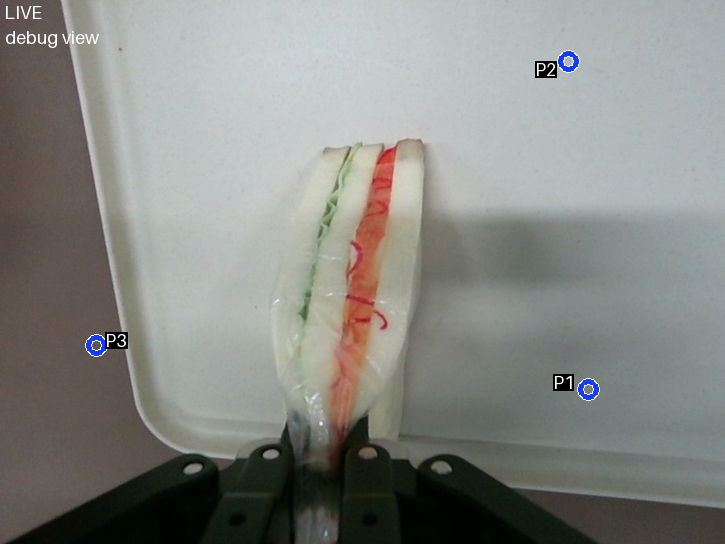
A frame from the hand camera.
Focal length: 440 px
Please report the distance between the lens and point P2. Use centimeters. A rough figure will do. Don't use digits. eighteen centimetres
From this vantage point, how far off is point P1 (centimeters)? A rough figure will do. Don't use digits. twenty-two centimetres
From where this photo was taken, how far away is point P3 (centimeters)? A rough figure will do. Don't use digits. twenty-six centimetres
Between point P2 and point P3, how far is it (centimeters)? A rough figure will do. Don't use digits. twenty-eight centimetres
